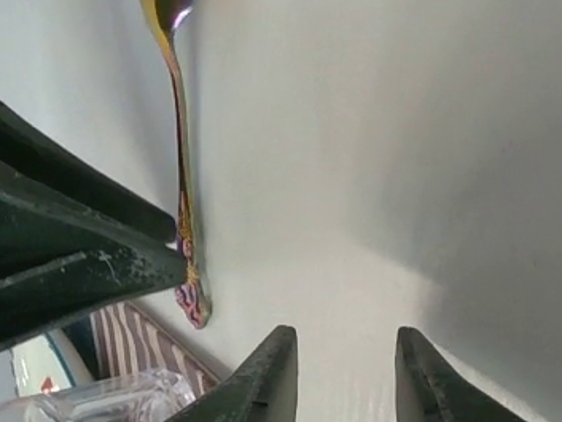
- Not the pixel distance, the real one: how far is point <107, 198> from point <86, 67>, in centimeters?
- I'd say 10.0 centimeters.
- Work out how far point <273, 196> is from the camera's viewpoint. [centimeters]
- About 19.9 centimeters from the camera.
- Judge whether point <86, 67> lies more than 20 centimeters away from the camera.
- Yes.
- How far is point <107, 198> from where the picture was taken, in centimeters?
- It's about 24.1 centimeters away.
